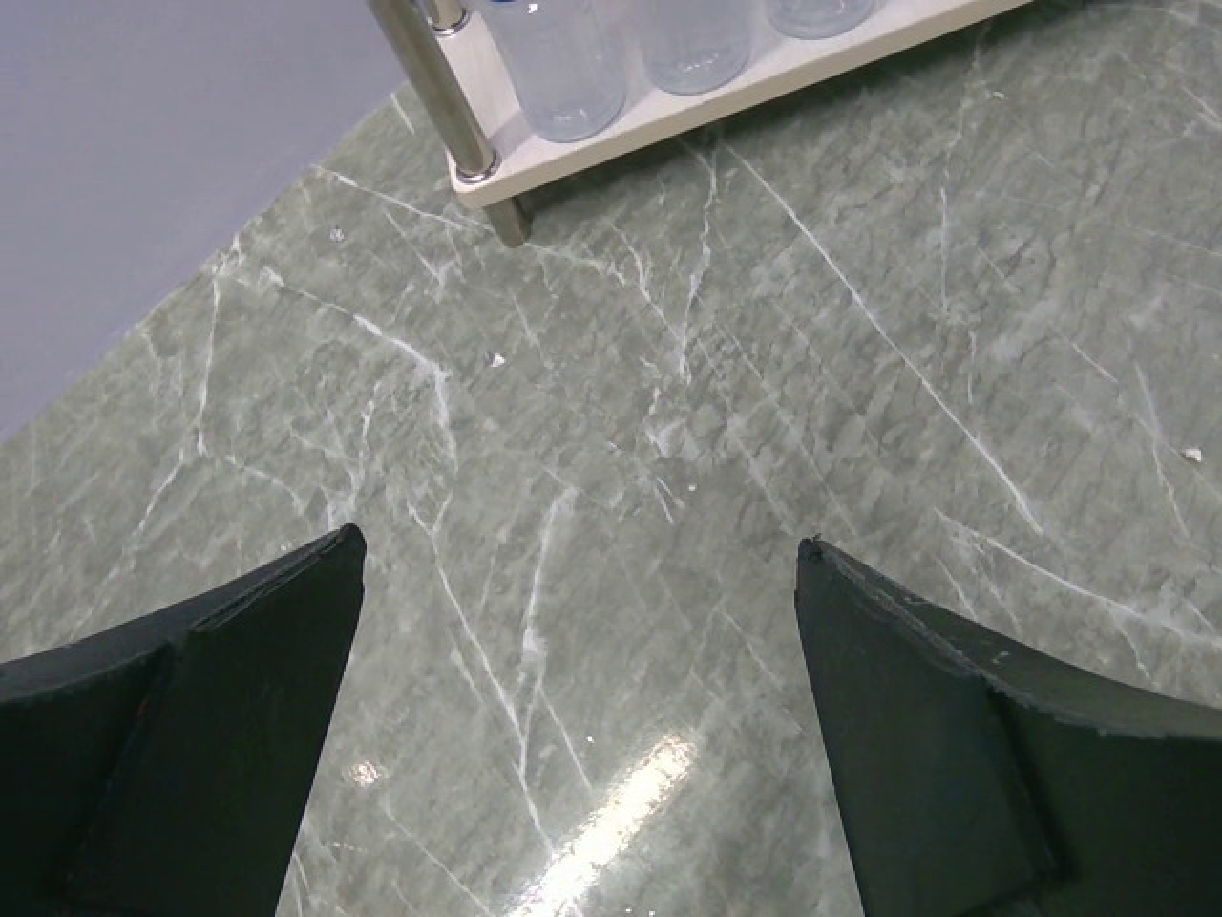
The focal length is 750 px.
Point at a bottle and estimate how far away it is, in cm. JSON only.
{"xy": [562, 62], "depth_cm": 42.0}
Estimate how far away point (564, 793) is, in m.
0.366
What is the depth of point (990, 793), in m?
0.074
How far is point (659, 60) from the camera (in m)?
0.443
